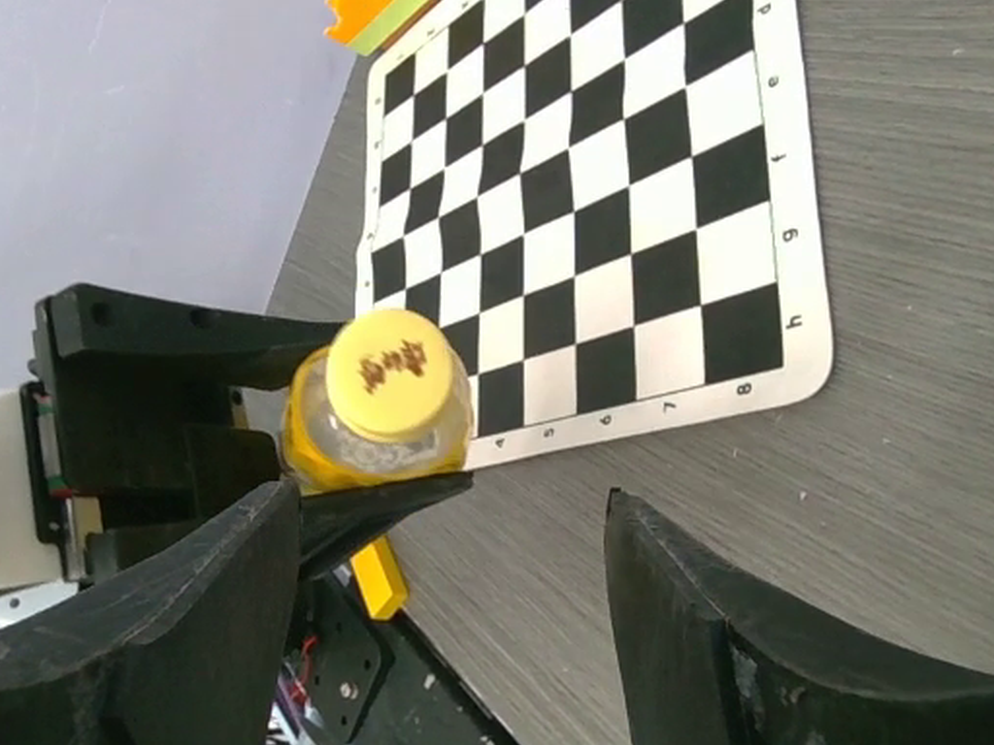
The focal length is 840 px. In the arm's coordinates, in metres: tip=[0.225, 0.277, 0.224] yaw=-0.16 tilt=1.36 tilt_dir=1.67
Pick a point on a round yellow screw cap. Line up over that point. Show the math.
Round yellow screw cap: pixel (400, 371)
Spot straight below the gripper: (939, 607)
Error right in the picture: about -0.032 m
Error up in the picture: about 0.039 m
Picture right, in the arm's axes = (cos(yaw), sin(yaw)) = (cos(-0.16), sin(-0.16)) = (0.987, -0.159)
Picture up, in the arm's axes = (-sin(yaw), cos(yaw)) = (0.159, 0.987)
Move = error right * picture right + error up * picture up = -0.032 * (0.987, -0.159) + 0.039 * (0.159, 0.987) = (-0.025, 0.044) m
Target = tip + move = (0.225, 0.277) + (-0.025, 0.044) = (0.200, 0.321) m
Length of the move = sqrt((-0.025)^2 + 0.044^2) = 0.051 m
Already lined up (within 0.02 m)? 0.051 >= 0.02, so no
